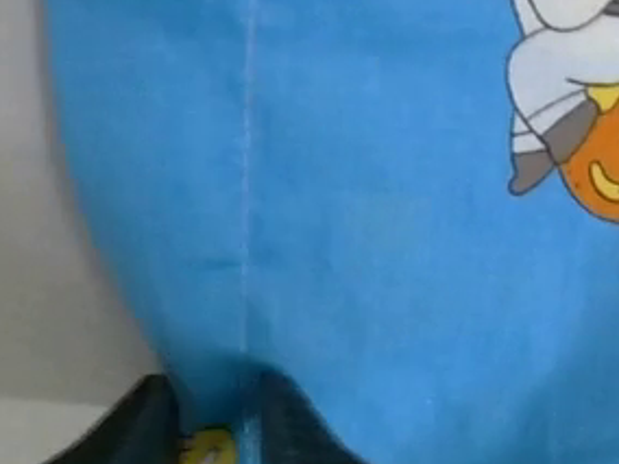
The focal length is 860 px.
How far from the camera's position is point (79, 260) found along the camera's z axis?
0.442ft

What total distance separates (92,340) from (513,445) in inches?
2.99

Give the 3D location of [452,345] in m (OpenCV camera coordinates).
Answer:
(0.024, 0.019, 0.146)

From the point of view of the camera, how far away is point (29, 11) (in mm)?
121

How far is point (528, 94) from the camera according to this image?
135 mm

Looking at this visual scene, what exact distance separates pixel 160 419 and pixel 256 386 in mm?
24

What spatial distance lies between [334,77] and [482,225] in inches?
1.35

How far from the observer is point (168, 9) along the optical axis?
0.123 m

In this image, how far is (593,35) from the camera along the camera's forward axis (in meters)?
0.134

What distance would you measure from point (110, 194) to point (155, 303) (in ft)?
0.064

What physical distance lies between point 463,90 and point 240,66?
0.034 m

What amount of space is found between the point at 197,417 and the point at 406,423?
0.120ft

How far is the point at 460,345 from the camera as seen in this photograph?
0.478 ft

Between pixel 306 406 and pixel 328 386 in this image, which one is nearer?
pixel 306 406

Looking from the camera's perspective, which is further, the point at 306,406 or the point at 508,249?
the point at 508,249

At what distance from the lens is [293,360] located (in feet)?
0.467

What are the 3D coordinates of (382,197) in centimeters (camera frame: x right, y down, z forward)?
(1.1, -0.5, 13.7)

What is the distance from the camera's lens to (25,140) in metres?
0.127

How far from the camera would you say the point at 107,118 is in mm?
127

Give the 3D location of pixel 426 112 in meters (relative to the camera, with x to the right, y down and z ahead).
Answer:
(0.018, -0.018, 0.134)
